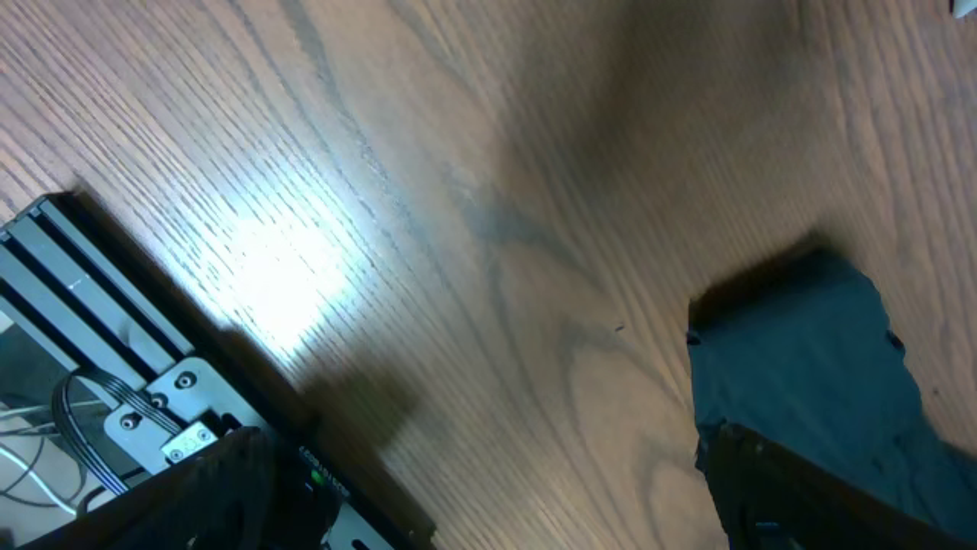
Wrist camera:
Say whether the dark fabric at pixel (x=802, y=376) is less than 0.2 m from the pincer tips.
No.
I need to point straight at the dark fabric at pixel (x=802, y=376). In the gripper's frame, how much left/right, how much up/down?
0.195 m right, 0.121 m down.
